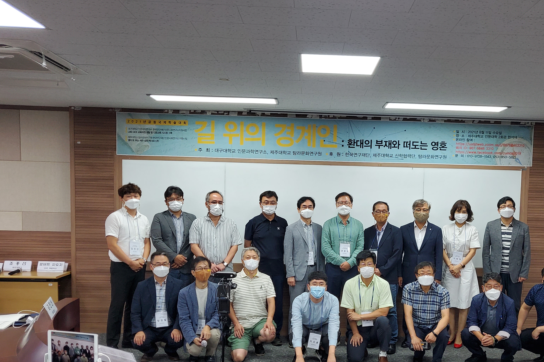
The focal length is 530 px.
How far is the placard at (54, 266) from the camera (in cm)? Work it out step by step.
Edges: (37, 266), (67, 267)
True span ≈ 35.1 cm
Span in pixels = √((67 - 37)² + (267 - 266)²) = 30 px
Distance from the camera = focal length × true span / span in pixels = 530 × 35.1 / 30 = 620.1 cm
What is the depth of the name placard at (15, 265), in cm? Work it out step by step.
Edges: (3, 265), (31, 265)
True span ≈ 33.0 cm
Span in pixels = 31 - 3 = 28 px
Distance from the camera = focal length × true span / span in pixels = 530 × 33.0 / 28 = 624.6 cm
